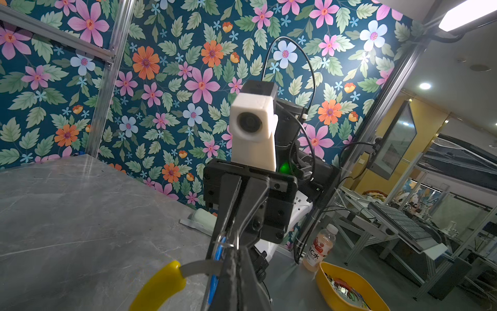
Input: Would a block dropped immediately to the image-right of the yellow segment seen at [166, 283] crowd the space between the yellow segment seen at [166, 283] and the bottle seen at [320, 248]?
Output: yes
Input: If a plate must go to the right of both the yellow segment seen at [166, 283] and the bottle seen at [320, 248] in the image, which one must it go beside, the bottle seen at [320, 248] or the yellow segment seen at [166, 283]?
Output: the bottle
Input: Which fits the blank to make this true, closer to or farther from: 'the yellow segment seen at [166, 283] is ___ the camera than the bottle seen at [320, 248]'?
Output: closer to
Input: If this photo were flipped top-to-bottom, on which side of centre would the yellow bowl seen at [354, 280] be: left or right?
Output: right
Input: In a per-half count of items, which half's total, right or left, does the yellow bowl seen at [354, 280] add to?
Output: right
